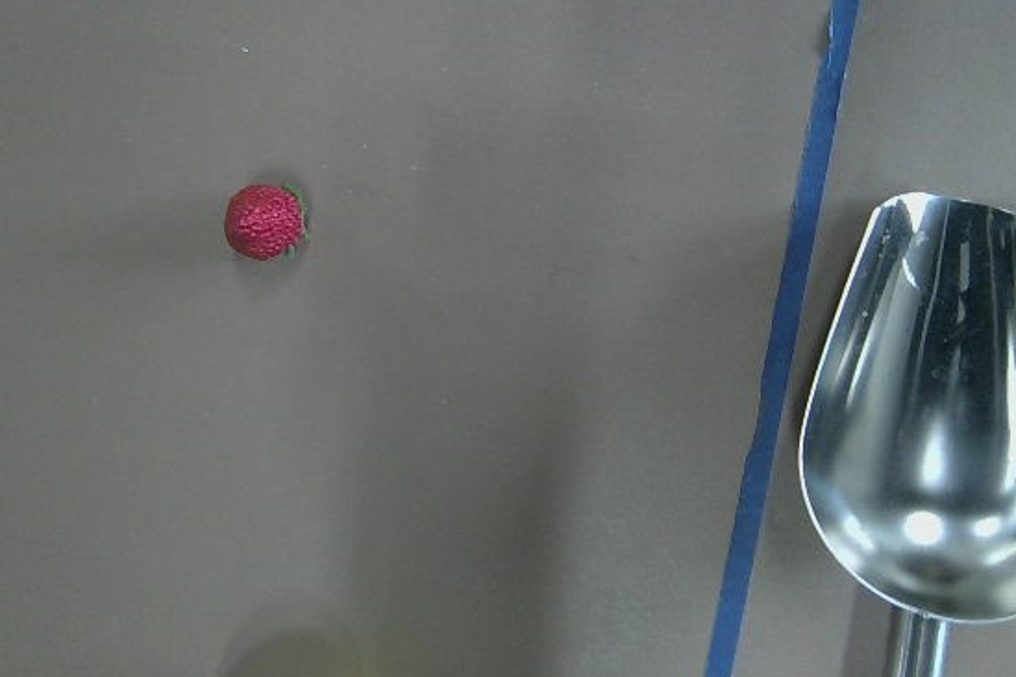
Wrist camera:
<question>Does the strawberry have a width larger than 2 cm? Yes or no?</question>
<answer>Yes.</answer>
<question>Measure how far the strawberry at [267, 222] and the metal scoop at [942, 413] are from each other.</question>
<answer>Roughly 26.0 cm.</answer>
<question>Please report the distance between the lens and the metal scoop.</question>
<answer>Roughly 30.2 cm.</answer>
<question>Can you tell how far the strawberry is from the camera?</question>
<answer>Roughly 34.2 cm.</answer>
